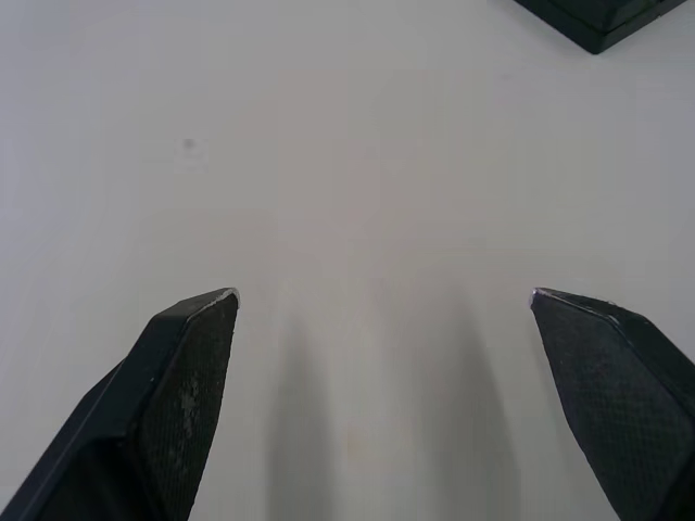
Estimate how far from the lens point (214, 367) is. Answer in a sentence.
That's 0.083m.
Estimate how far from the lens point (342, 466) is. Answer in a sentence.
That's 0.118m.
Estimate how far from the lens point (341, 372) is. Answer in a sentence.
That's 0.129m.
